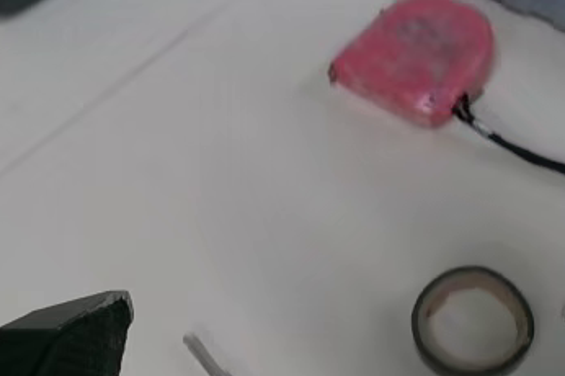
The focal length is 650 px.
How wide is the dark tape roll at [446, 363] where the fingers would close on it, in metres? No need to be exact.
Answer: About 0.04 metres
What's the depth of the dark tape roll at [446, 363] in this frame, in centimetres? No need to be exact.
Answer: About 23 centimetres
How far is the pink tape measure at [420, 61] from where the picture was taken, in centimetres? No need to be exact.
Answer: About 27 centimetres
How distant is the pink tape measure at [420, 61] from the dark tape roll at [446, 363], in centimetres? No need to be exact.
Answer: About 13 centimetres
